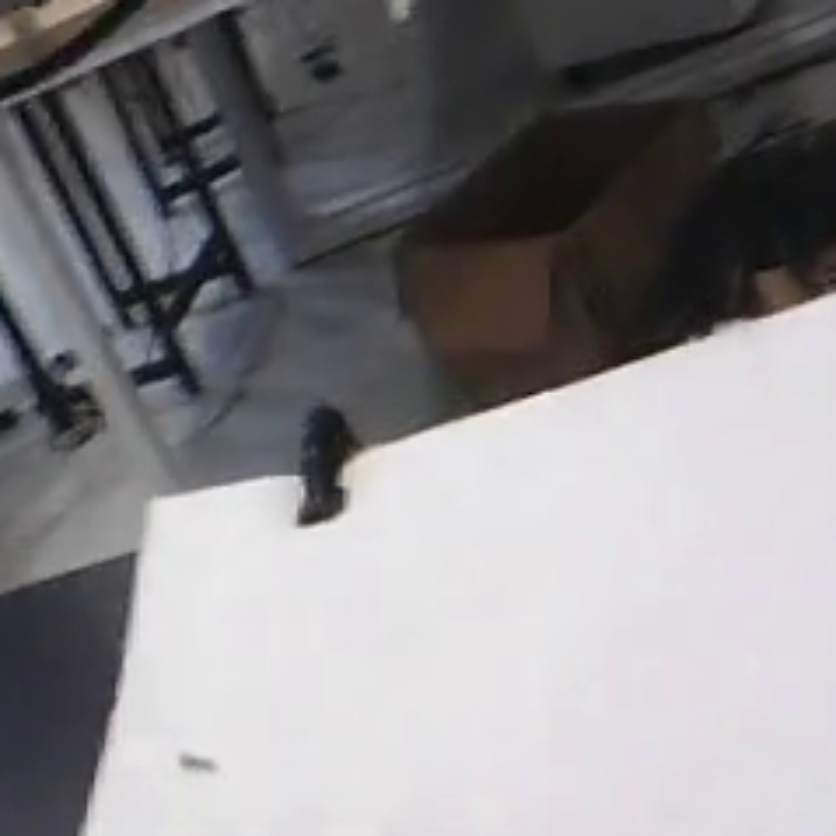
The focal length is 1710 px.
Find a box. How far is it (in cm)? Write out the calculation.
Pixel: (529, 271)
Endpoints: (439, 362), (712, 128)
Span in pixels = √((712 - 439)² + (362 - 128)²) = 360 px
Real span ≈ 43.1 cm
Distance from the camera = focal length · real span / span in pixels = 1710 · 43.1 / 360 = 204.7 cm
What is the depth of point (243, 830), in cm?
55.8
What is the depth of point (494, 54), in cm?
276.9
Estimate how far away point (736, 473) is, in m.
0.606
